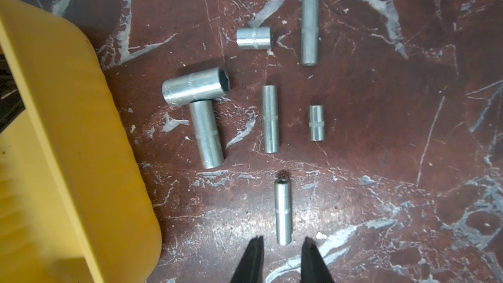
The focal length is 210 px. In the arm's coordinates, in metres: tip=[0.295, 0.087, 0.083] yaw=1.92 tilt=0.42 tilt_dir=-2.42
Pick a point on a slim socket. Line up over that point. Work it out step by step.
Slim socket: at (283, 210)
Spot straight below the gripper: (296, 188)
Offset right in the picture ~ -0.010 m
Offset up in the picture ~ -0.012 m
Picture right, in the arm's axes = (cos(yaw), sin(yaw)) = (cos(1.92), sin(1.92)) = (-0.342, 0.940)
Picture up, in the arm's axes = (-sin(yaw), cos(yaw)) = (-0.940, -0.342)
Move = offset right * picture right + offset up * picture up = -0.010 * (-0.342, 0.940) + (-0.012) * (-0.940, -0.342) = (0.015, -0.005) m
Target = tip + move = (0.295, 0.087) + (0.015, -0.005) = (0.310, 0.082) m
Length of the move = sqrt(0.015**2 + (-0.005)**2) = 0.016 m
Already lined up (within 0.02 m)? 0.016 < 0.02, so yes
